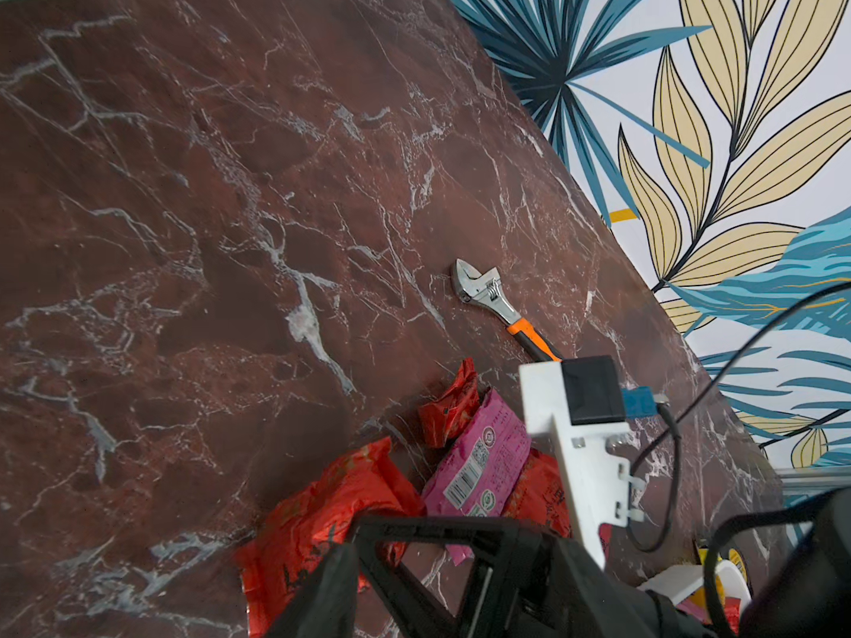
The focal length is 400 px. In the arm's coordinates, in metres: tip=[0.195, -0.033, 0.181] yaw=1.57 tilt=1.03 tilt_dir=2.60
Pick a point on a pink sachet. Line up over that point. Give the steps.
Pink sachet: pixel (477, 466)
Where the gripper would land: (245, 521)
Gap right in the image ≈ 0.145 m
Gap up in the image ≈ 0.030 m
Image right, in the arm's axes = (cos(yaw), sin(yaw)) = (cos(1.57), sin(1.57)) = (0.001, 1.000)
Image up, in the arm's axes = (-sin(yaw), cos(yaw)) = (-1.000, 0.001)
Move = gap right × image right + gap up × image up = 0.145 × (0.001, 1.000) + 0.030 × (-1.000, 0.001) = (-0.030, 0.145) m
Target = tip + move = (0.195, -0.033) + (-0.030, 0.145) = (0.165, 0.112) m
Distance to move = √((-0.030)² + 0.145²) = 0.148 m
Lined up to begin with (within 0.02 m)? 0.148 ≥ 0.02, so no
